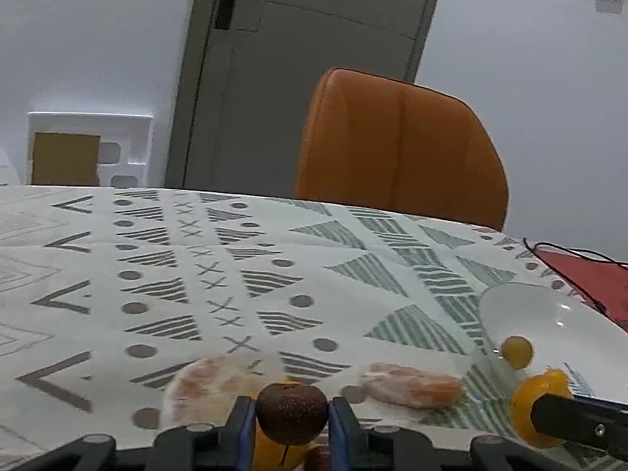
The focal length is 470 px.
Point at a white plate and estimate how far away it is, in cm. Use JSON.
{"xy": [604, 364], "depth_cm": 36.8}
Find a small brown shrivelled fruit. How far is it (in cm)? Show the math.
Pixel: (291, 409)
Edge pixels: (292, 383), (292, 445)
Apparent size = 445 − 383 = 62 px
Actual size ≈ 1.9 cm
Distance = focal length × actual size ÷ apparent size = 470 × 1.9 ÷ 62 = 14.4 cm
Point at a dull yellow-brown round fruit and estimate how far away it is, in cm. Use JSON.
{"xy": [520, 346], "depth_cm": 33.6}
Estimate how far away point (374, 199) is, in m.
0.834
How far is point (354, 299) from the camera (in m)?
0.377
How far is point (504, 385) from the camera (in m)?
0.306
